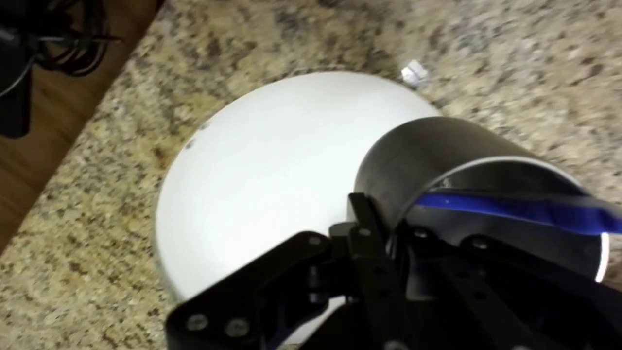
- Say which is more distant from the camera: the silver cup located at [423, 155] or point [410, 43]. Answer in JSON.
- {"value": "point [410, 43]"}
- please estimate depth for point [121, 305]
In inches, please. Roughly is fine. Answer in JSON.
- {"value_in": 19}
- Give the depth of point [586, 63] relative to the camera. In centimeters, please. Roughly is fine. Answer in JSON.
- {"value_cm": 33}
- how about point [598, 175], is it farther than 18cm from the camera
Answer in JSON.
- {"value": true}
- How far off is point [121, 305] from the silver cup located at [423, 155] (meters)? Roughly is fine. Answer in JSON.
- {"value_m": 0.50}
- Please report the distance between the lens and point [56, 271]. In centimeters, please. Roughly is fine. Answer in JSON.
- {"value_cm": 47}
